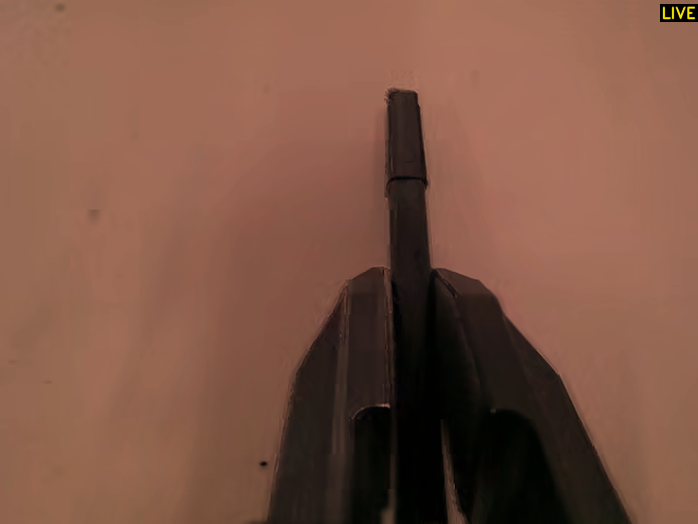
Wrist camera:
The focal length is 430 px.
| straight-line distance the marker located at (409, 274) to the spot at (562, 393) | 1.7 in. |
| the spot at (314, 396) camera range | 2.4 in. |
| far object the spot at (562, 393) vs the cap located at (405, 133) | The cap located at (405, 133). |
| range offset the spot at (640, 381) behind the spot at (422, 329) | 0.8 in. |
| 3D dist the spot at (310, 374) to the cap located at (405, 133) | 2.7 in. |
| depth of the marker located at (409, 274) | 3.8 in. |
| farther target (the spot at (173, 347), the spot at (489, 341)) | The spot at (173, 347). |
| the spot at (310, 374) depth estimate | 2.6 in. |
